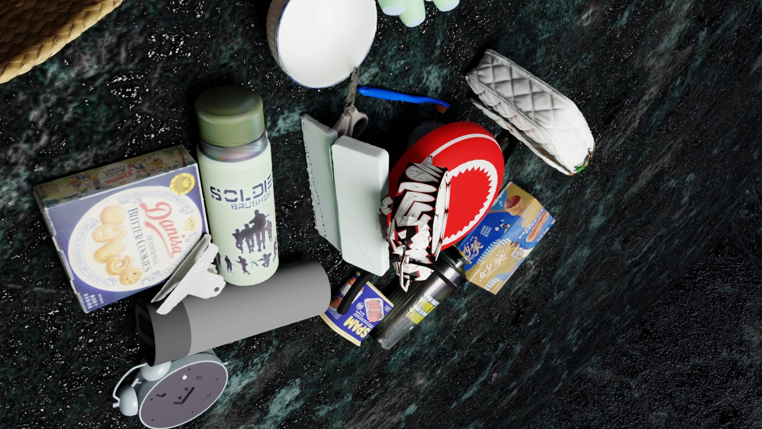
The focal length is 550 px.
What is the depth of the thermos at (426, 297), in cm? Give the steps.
Edges: (373, 337), (464, 256)
Physical size parallel to the image plane: about 22.0 cm
Size in pixels = sqrt((464 - 373)^2 + (337 - 256)^2) = 122 px
Depth = focal length * physical size / size in pixels = 550 * 22.0 / 122 = 99.2 cm
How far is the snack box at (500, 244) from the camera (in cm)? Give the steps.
Edges: (534, 197), (467, 279)
Physical size parallel to the image plane: about 21.5 cm
Size in pixels = sqrt((534 - 467)^2 + (279 - 197)^2) = 106 px
Depth = focal length * physical size / size in pixels = 550 * 21.5 / 106 = 111.6 cm
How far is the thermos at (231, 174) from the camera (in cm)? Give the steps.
Edges: (228, 86), (245, 286)
Physical size parallel to the image plane: about 22.4 cm
Size in pixels = sqrt((245 - 228)^2 + (286 - 86)^2) = 201 px
Depth = focal length * physical size / size in pixels = 550 * 22.4 / 201 = 61.3 cm
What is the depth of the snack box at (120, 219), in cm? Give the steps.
Edges: (56, 252), (202, 194)
Physical size parallel to the image plane: about 16.3 cm
Size in pixels = sqrt((202 - 56)^2 + (252 - 194)^2) = 157 px
Depth = focal length * physical size / size in pixels = 550 * 16.3 / 157 = 57.1 cm
